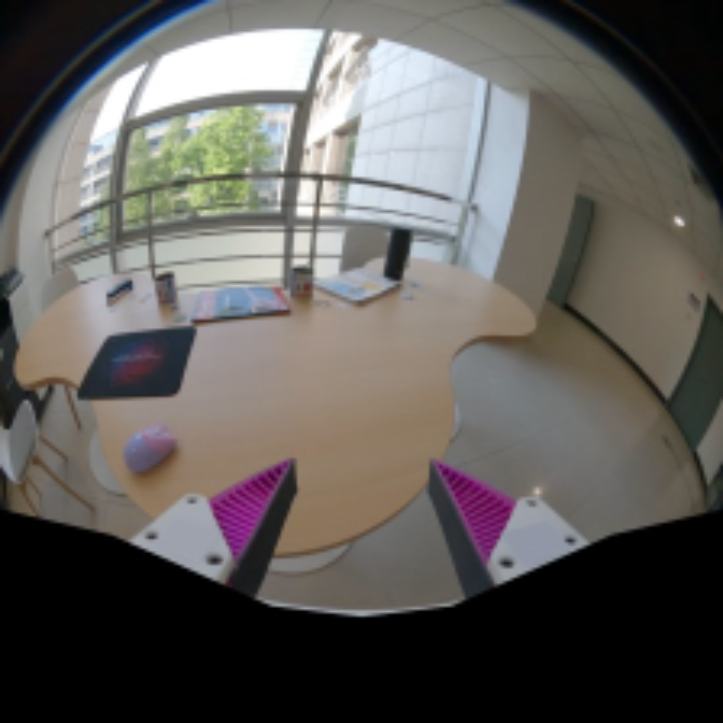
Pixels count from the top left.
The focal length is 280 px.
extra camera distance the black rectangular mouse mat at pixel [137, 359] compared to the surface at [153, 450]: 0.173 metres
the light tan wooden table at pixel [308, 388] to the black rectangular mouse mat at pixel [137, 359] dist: 0.413 metres
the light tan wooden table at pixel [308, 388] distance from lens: 0.522 metres
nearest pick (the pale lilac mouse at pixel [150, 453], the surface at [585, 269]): The pale lilac mouse at pixel [150, 453]
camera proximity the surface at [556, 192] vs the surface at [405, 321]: The surface at [405, 321]
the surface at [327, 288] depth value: 0.897 metres
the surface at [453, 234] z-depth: 2.372 metres
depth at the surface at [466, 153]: 2.000 metres
